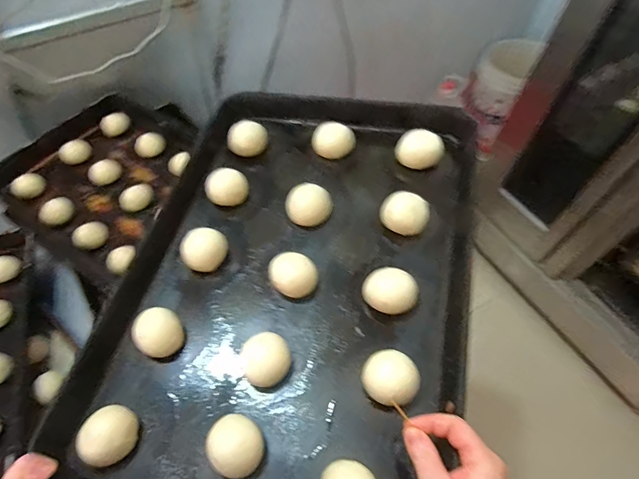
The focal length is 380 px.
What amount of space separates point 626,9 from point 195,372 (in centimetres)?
132.9

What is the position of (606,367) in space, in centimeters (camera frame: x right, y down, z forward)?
(105.5, 48.2, 144.6)

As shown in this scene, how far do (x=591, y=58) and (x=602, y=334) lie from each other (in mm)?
939

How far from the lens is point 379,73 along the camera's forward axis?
57.90 inches

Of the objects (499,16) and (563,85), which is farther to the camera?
(499,16)

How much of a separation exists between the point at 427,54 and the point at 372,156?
114.7cm

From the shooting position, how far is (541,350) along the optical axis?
5.609ft

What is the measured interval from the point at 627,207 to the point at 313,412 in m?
1.235

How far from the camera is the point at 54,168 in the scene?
85.4 cm

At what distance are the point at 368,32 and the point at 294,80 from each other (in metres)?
0.280

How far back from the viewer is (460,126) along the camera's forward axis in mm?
590

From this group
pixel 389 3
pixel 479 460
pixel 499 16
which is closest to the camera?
pixel 479 460

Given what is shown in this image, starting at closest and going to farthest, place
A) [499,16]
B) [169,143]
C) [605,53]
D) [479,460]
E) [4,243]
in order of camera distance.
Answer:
[479,460], [4,243], [169,143], [605,53], [499,16]

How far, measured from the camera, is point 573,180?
130.6 cm

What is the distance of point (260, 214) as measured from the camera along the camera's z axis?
0.541 meters

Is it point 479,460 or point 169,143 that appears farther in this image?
point 169,143

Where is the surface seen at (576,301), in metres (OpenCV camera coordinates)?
(0.970, 0.248, 1.504)

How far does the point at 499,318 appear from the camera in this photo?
5.854ft

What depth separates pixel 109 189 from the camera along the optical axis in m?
0.836

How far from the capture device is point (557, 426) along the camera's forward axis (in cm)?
168.5

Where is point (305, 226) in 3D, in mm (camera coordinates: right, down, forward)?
(-22, -15, 526)

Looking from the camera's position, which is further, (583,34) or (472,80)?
(472,80)

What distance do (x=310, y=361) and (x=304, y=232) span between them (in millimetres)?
182
